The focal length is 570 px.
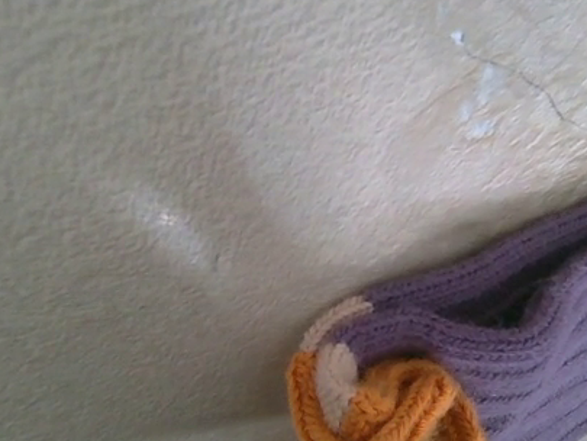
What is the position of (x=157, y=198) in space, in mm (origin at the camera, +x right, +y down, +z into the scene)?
(-15, -2, 64)

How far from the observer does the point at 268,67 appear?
61 mm

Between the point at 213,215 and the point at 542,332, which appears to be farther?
the point at 542,332

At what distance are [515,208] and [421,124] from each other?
0.030 meters

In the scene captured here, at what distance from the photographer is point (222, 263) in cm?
7.2

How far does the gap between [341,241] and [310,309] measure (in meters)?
0.012

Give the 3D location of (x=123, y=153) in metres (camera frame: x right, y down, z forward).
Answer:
(-0.017, -0.007, 0.059)

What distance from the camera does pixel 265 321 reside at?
0.081 metres

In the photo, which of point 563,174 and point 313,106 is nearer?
point 313,106

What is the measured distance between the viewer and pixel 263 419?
0.094 m

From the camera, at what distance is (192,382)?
8.2 cm

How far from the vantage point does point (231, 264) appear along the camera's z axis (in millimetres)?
73

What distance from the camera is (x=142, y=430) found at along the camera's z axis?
0.083 metres

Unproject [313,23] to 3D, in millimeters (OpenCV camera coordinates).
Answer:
(2, -20, 60)

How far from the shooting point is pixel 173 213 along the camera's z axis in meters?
0.066

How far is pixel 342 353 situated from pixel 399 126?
0.033 metres

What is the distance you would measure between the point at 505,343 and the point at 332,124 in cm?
4.6

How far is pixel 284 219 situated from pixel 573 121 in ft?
0.165

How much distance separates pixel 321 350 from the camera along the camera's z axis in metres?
0.081

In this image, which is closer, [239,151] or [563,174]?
[239,151]

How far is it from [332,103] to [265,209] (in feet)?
0.050
